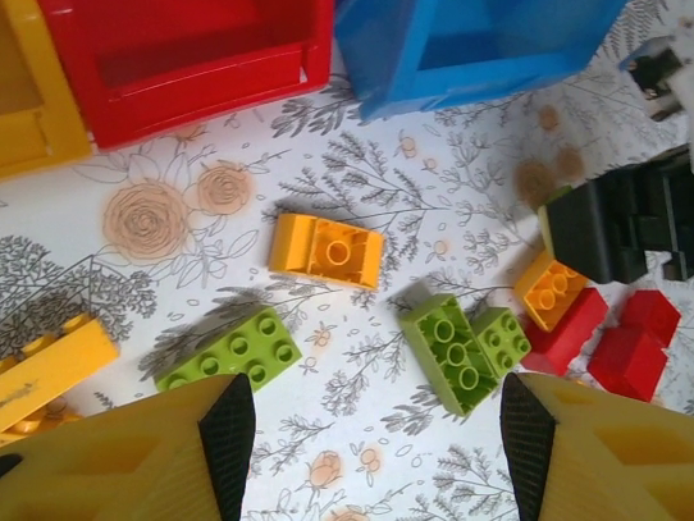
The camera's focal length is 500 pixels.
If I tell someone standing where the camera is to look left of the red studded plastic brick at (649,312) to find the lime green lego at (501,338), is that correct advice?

yes

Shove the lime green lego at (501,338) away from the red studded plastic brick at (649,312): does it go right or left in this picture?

left

